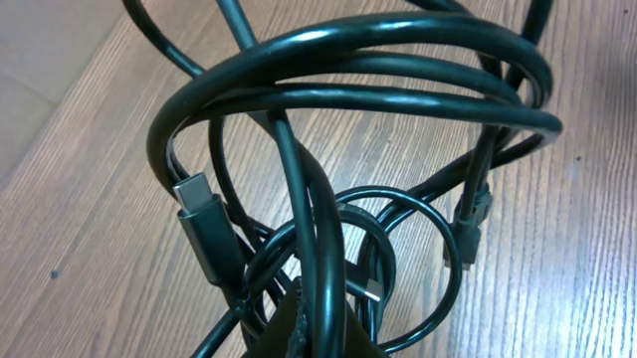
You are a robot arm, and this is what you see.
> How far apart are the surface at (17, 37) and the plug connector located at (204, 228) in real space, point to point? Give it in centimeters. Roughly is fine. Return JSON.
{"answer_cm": 50}
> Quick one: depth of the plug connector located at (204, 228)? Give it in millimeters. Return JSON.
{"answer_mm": 104}
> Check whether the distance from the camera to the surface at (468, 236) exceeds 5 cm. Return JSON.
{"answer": true}
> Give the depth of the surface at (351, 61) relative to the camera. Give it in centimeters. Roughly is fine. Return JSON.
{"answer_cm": 6}
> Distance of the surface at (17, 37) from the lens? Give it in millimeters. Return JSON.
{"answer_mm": 405}
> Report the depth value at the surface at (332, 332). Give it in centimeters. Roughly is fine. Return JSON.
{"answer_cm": 6}
